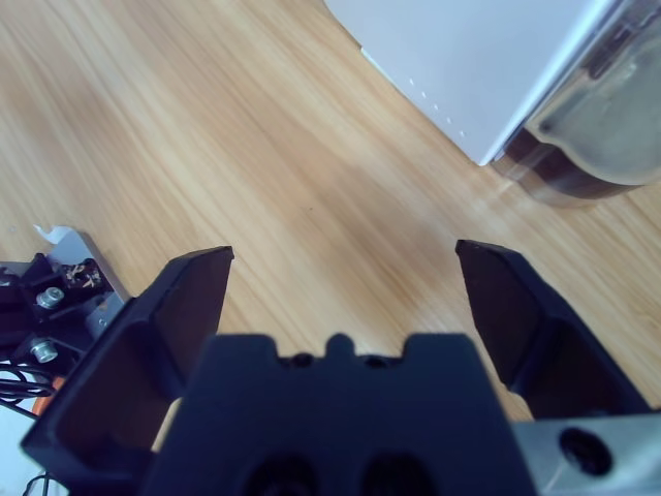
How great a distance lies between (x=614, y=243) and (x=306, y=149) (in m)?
0.217

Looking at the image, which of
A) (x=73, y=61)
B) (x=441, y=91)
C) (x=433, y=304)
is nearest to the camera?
(x=441, y=91)

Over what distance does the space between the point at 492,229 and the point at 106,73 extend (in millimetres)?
351

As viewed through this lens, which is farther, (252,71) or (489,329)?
(252,71)

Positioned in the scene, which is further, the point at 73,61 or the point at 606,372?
the point at 73,61

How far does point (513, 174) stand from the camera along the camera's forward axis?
201 millimetres

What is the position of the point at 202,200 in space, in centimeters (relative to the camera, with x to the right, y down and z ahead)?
(-11.0, -4.9, 24.7)

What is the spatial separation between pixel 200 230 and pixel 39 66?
0.255 m

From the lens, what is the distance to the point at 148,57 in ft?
0.863

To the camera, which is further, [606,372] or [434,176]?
[434,176]

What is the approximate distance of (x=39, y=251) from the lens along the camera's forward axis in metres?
0.275

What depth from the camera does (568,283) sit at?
0.196 m

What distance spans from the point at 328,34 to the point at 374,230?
15.5 cm

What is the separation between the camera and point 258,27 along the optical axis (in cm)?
24.4

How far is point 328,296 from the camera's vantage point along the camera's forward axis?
0.738ft

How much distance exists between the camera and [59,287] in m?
0.233

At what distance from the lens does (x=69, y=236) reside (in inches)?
10.18

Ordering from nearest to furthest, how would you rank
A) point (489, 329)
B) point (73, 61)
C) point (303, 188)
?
point (489, 329)
point (303, 188)
point (73, 61)

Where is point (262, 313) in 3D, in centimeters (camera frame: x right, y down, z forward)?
(-5.8, 3.9, 23.4)

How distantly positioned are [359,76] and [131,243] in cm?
22.8

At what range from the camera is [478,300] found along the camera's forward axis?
0.105 meters

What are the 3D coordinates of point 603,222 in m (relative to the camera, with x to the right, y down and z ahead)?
(0.169, -0.025, 0.194)

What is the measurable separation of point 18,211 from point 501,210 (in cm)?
42.2
